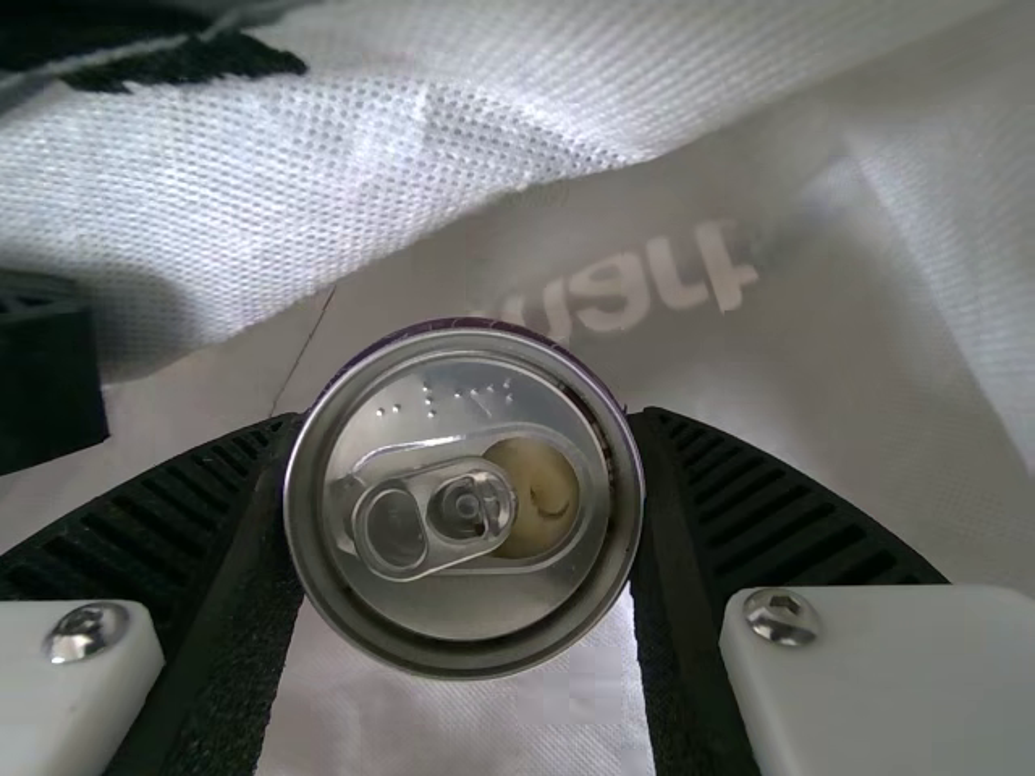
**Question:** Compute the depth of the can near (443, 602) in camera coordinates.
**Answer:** I'd estimate 9.7 centimeters.

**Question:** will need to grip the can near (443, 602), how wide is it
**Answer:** About 5.4 centimeters, judging by the image.

